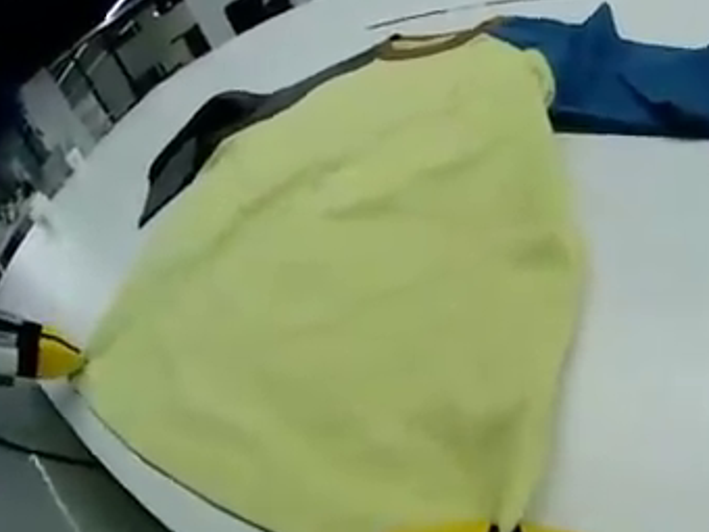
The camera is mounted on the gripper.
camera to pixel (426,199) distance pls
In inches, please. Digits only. 9
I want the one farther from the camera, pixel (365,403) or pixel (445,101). pixel (445,101)
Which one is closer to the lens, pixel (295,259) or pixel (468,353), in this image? pixel (468,353)
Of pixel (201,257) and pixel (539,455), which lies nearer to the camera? pixel (539,455)
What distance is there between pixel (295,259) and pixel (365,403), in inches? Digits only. 4
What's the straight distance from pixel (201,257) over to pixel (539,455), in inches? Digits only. 10
